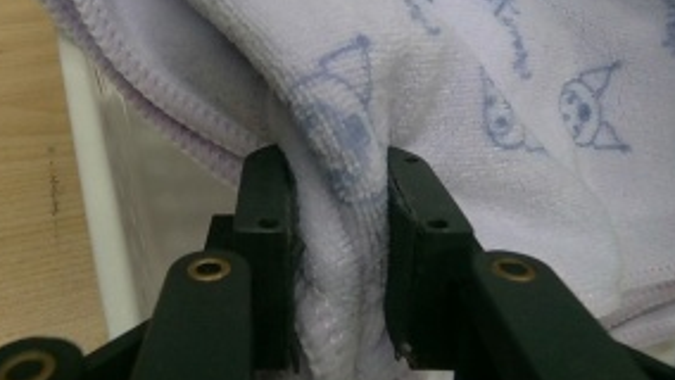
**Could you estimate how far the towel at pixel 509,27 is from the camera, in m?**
Approximately 0.174 m.

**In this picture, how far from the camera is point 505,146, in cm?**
Approximately 14.1 cm.

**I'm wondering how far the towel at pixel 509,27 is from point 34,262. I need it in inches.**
Approximately 7.0 in.

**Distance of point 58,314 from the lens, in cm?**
Approximately 15.9 cm.

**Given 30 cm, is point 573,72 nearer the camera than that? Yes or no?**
Yes.

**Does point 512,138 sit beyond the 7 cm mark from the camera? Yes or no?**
Yes.

